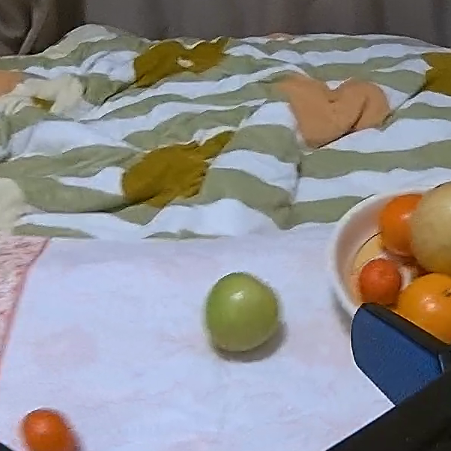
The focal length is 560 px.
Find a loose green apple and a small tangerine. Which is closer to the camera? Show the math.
Loose green apple: at (242, 311), depth ≈ 37.4 cm
Small tangerine: at (49, 434), depth ≈ 31.6 cm
Comparison: 31.6 < 37.4
Closer: small tangerine
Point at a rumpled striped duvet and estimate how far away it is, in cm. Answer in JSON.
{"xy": [58, 126], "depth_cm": 103.3}
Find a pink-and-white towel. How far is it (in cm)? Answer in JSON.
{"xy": [141, 321], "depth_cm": 42.9}
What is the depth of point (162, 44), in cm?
136.1
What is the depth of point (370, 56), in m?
1.219
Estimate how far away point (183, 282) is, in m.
0.460
